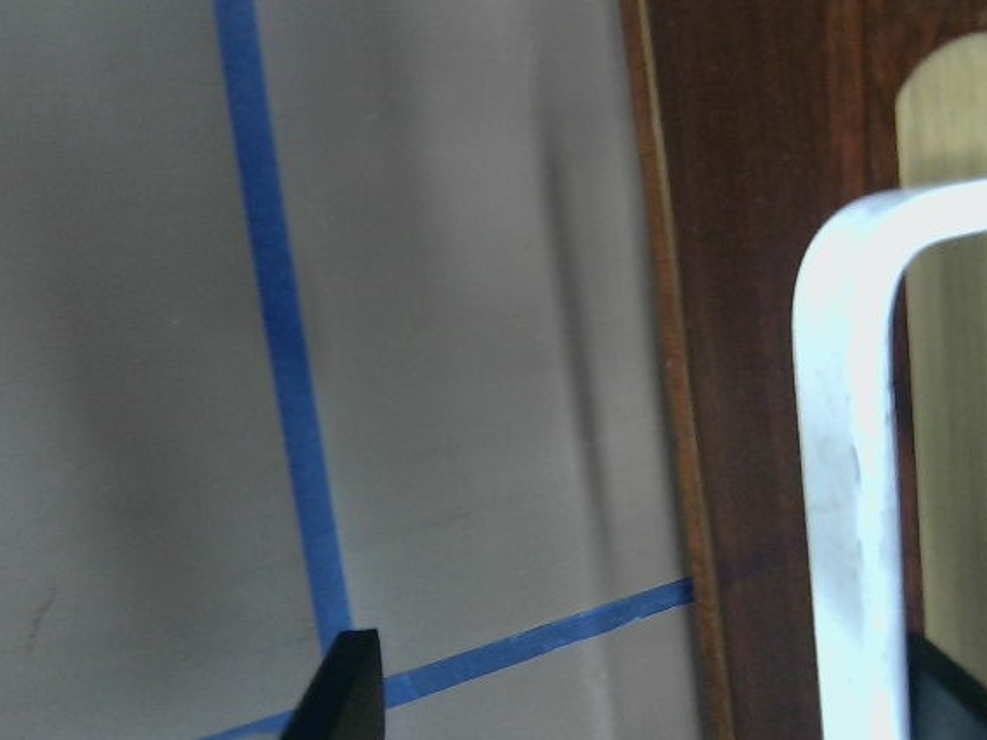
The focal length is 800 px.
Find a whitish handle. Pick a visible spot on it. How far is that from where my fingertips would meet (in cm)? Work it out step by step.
Where the fingertips would meet: at (622, 643), depth ≈ 16.0 cm
Whitish handle: at (850, 454), depth ≈ 12.6 cm
Forward = object depth - fingertip depth = 12.6 - 16.0 = -3.4 cm
Right of the fingertips ≈ 3.3 cm
Down from the fingertips ≈ -4.2 cm
Straight-line distance = √(forward² + right² + down²) = √((-3.4)² + 3.3² + (-4.2)²) = 6.3 cm
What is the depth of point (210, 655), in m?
0.23
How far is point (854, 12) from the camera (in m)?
0.17
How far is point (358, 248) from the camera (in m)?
0.23
